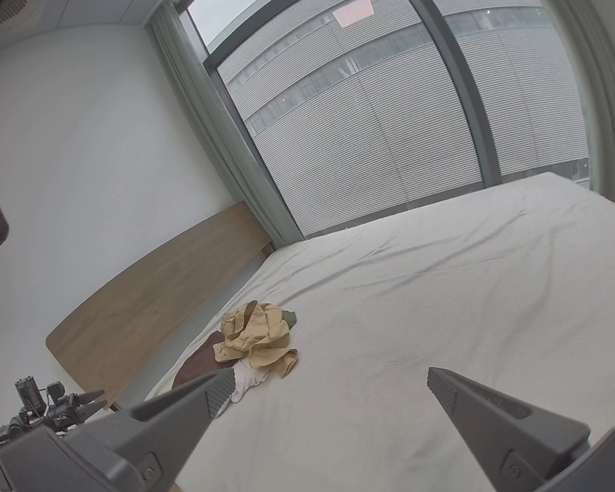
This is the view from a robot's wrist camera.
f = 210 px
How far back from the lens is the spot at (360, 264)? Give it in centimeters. 82.7 centimeters.
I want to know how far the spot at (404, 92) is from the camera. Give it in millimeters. 985 millimeters.
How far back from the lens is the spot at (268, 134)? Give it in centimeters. 143.8 centimeters.
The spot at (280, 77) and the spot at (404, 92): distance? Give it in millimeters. 807 millimeters.
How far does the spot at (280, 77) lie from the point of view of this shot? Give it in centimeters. 121.4 centimeters.
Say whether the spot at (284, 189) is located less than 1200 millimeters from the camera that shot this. Nope.
